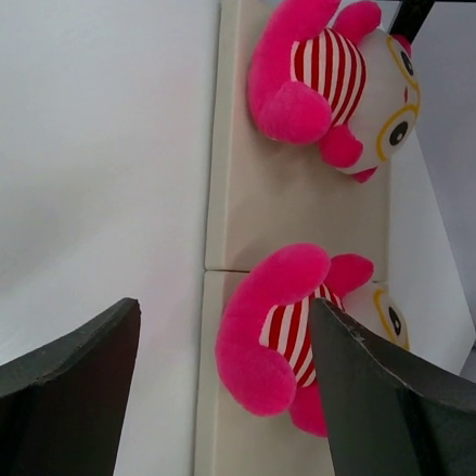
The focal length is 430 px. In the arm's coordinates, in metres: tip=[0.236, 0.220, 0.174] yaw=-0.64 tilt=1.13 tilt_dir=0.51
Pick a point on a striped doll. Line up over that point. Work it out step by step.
Striped doll: at (336, 87)
Going straight down, the gripper lands at: (61, 296)
Error right in the picture ≈ 0.161 m
Error up in the picture ≈ 0.157 m
Picture right, in the arm's axes = (cos(yaw), sin(yaw)) = (cos(-0.64), sin(-0.64)) = (0.802, -0.597)
Picture up, in the arm's axes = (-sin(yaw), cos(yaw)) = (0.597, 0.802)
Move = error right * picture right + error up * picture up = 0.161 * (0.802, -0.597) + 0.157 * (0.597, 0.802) = (0.223, 0.030) m
Target = tip + move = (0.236, 0.220) + (0.223, 0.030) = (0.459, 0.250) m
Length of the move = sqrt(0.223^2 + 0.030^2) = 0.225 m
Lined up to begin with (within 0.02 m)? 0.225 >= 0.02, so no
